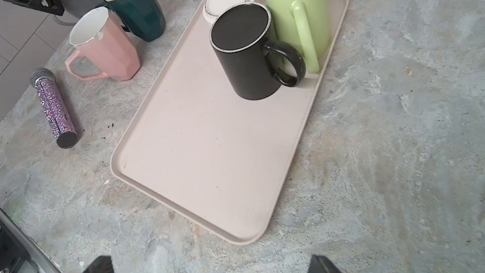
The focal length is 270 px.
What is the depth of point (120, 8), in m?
0.480
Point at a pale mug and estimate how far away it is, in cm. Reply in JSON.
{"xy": [99, 40], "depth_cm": 44.1}
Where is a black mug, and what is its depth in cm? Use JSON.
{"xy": [241, 35], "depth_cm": 32.1}
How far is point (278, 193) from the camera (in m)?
0.307
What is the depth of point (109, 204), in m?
0.407
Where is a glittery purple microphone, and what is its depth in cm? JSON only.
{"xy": [41, 80], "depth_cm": 57.7}
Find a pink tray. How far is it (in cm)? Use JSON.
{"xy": [205, 149], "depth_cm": 38.2}
